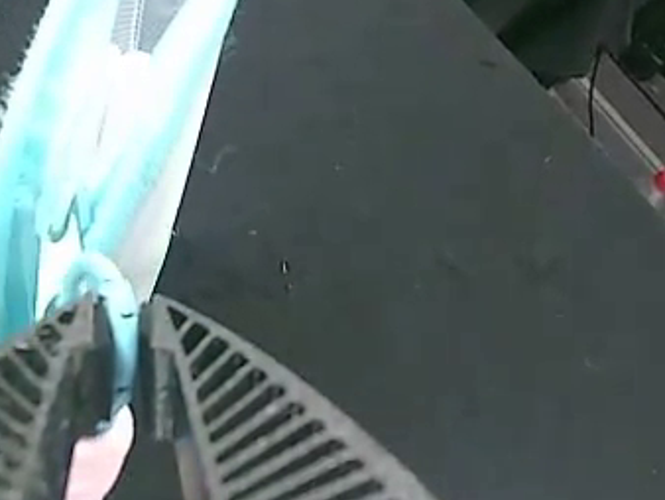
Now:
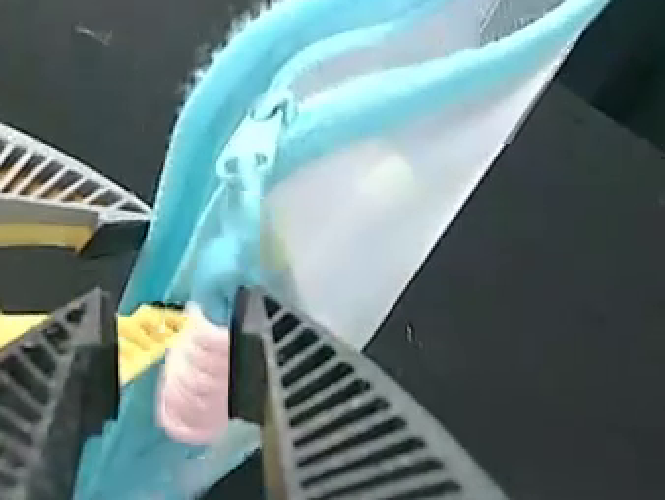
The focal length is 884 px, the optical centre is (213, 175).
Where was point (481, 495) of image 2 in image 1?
on the gripper
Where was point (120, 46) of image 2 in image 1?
out of view
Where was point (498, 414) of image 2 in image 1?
[347, 357]
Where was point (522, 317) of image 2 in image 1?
[389, 265]
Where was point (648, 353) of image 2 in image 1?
[495, 312]
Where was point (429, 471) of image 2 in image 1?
on the gripper
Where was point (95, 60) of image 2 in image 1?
out of view
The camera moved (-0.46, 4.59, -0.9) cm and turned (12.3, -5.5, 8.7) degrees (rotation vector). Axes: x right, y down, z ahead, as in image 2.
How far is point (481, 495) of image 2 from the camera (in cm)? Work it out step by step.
Match in image 1: it moves with the camera, so can't triangulate
Depth ≈ 9.3 cm
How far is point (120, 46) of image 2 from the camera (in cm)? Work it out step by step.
Match in image 1: out of view, so can't triangulate
Depth ≈ 45.4 cm
